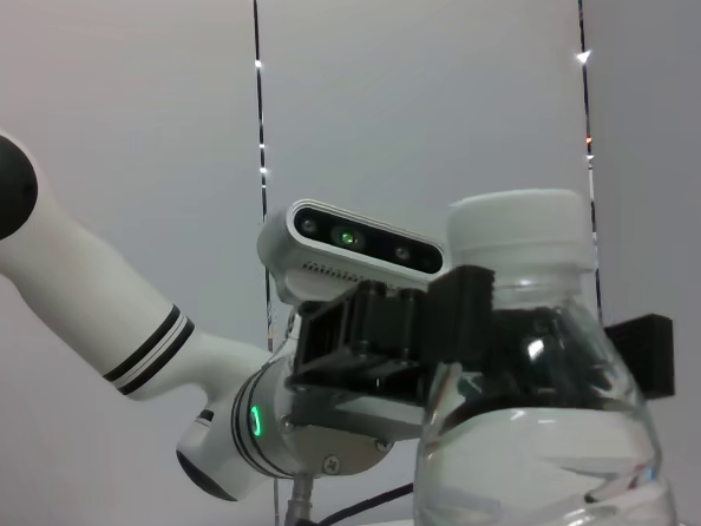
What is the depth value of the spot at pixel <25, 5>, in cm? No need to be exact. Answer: Roughly 78 centimetres from the viewpoint.
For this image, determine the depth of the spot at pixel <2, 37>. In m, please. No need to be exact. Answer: I'd estimate 0.77 metres.
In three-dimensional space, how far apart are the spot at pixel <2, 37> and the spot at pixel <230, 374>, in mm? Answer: 548 millimetres
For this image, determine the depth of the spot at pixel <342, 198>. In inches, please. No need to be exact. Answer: It's about 33 inches away.
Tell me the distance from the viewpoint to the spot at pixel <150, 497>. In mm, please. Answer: Roughly 778 millimetres from the viewpoint.
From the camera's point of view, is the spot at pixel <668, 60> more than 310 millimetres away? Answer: yes
